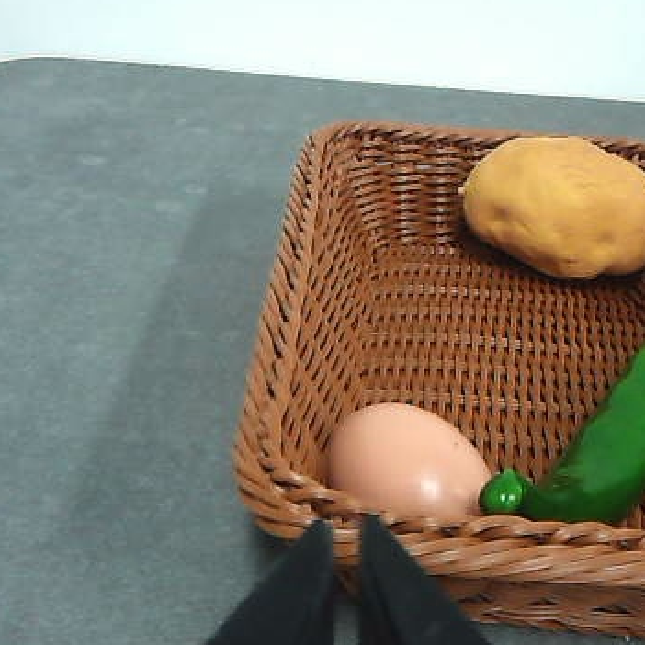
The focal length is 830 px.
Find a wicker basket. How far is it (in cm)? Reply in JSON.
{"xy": [351, 234], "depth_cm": 40.7}
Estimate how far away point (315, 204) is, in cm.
35.2
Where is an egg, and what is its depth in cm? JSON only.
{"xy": [405, 460], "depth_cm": 25.1}
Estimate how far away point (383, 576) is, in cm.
10.1
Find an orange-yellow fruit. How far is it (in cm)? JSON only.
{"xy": [563, 206], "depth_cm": 37.4}
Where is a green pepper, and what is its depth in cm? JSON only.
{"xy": [625, 430], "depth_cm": 28.1}
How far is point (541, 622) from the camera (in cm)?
25.0
